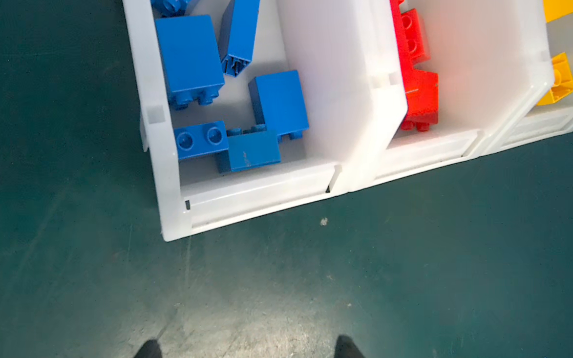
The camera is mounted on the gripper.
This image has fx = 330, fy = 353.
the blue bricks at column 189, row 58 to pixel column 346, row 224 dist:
0.160 meters
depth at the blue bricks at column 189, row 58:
0.174 meters
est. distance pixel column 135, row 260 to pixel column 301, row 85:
0.150 meters
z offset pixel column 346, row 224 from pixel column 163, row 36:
0.092 meters
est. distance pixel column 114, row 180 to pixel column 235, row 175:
0.073 meters
